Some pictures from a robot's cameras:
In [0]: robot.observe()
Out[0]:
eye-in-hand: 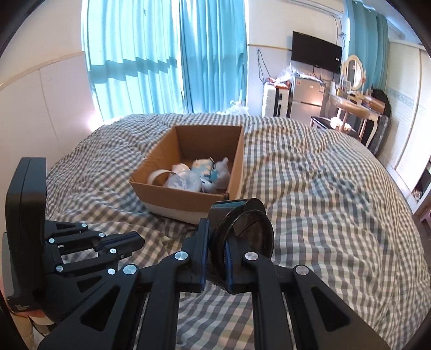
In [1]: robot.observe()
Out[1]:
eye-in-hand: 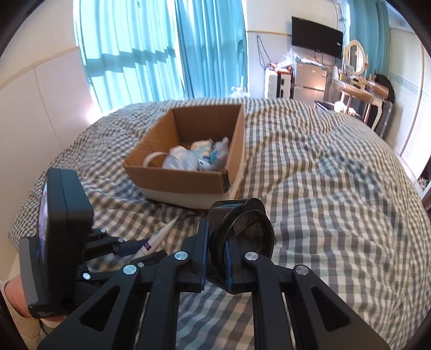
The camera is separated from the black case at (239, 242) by 9.4 cm.
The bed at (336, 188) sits 24.4 cm from the camera.
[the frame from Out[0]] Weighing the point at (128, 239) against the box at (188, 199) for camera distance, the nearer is the point at (128, 239).
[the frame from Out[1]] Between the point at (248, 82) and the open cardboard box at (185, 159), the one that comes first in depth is the open cardboard box at (185, 159).
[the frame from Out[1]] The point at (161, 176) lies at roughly 23.7 cm from the camera.
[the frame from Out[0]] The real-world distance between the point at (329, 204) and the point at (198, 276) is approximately 31.9 cm.
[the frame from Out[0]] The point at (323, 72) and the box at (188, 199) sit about 244.6 cm from each other.
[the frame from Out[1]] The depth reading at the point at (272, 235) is 12.3 cm.
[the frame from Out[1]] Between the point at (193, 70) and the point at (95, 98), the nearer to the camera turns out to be the point at (95, 98).
